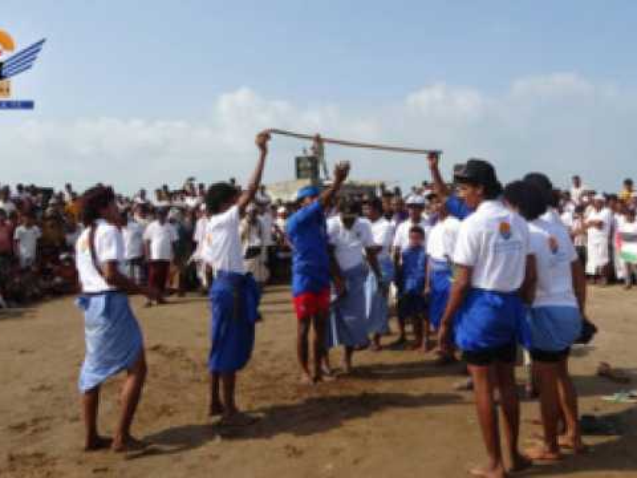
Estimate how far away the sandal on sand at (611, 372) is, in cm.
671.1
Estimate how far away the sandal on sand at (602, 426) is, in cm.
503.9
